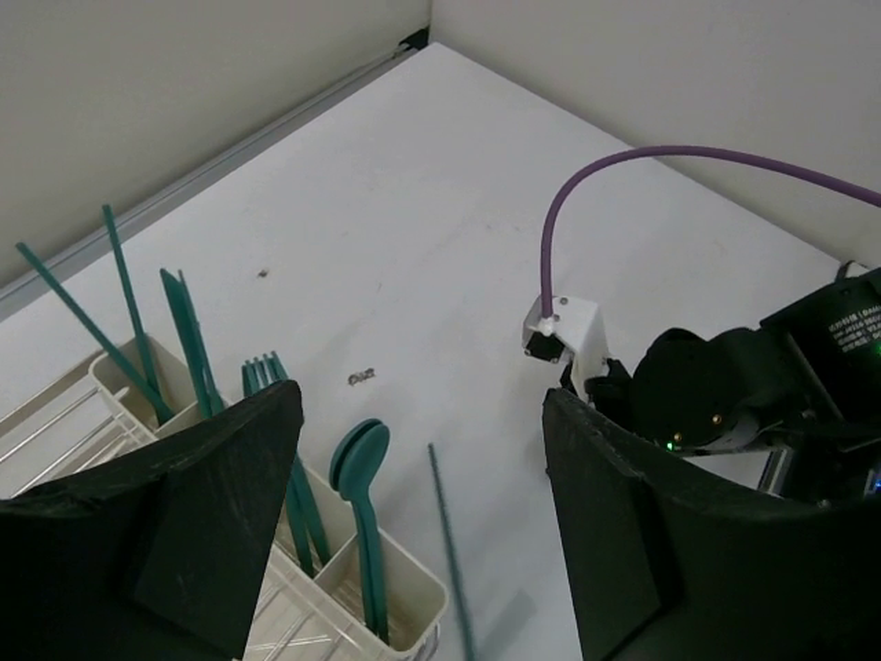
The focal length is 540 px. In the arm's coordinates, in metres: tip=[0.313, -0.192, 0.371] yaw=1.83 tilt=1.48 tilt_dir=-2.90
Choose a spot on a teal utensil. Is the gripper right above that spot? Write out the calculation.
Teal utensil: at (142, 343)
Going straight down, the gripper lands at: (393, 549)
Error right in the picture ≈ -0.168 m
Error up in the picture ≈ 0.119 m
Picture right, in the arm's axes = (cos(yaw), sin(yaw)) = (cos(1.83), sin(1.83)) = (-0.256, 0.967)
Picture up, in the arm's axes = (-sin(yaw), cos(yaw)) = (-0.967, -0.256)
Move = error right × picture right + error up × picture up = -0.168 × (-0.256, 0.967) + 0.119 × (-0.967, -0.256) = (-0.072, -0.193) m
New position = tip + move = (0.313, -0.192) + (-0.072, -0.193) = (0.241, -0.385) m
Length of the move = √((-0.072)² + (-0.193)²) = 0.206 m
Lined up (within 0.02 m)? 0.206 ≥ 0.02, so no
